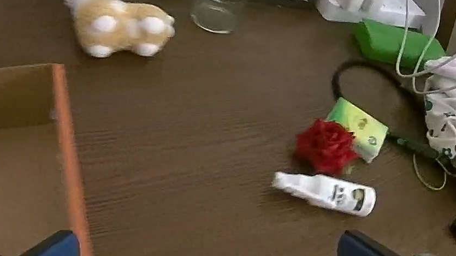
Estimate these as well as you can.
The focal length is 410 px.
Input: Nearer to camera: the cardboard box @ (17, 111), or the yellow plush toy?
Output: The cardboard box.
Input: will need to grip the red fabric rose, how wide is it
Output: ~5.3 centimetres.
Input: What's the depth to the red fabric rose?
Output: ~38.4 centimetres.
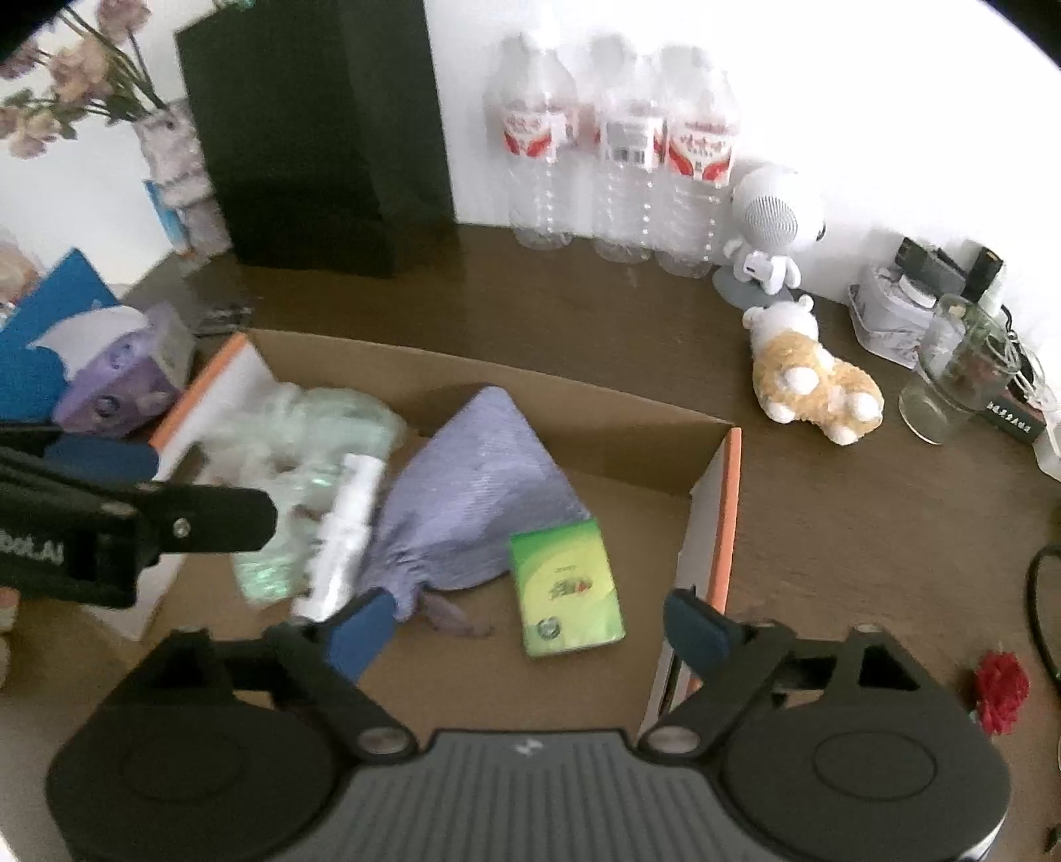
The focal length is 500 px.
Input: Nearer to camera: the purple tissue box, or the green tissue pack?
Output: The green tissue pack.
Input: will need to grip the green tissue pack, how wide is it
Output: ~4.9 centimetres.
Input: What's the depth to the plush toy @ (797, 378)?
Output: ~29.2 centimetres.
